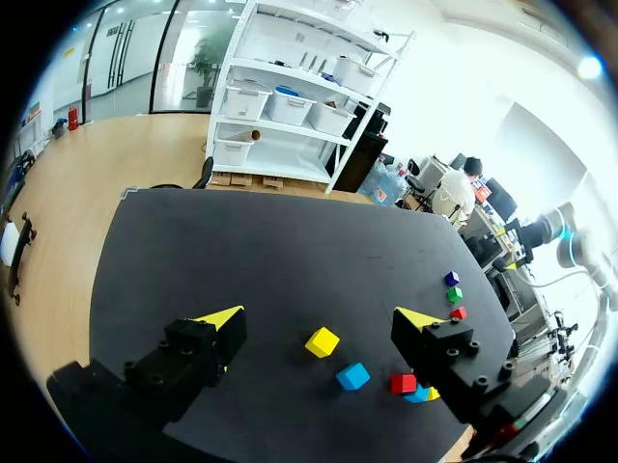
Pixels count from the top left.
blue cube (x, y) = <352, 377>
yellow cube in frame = yes
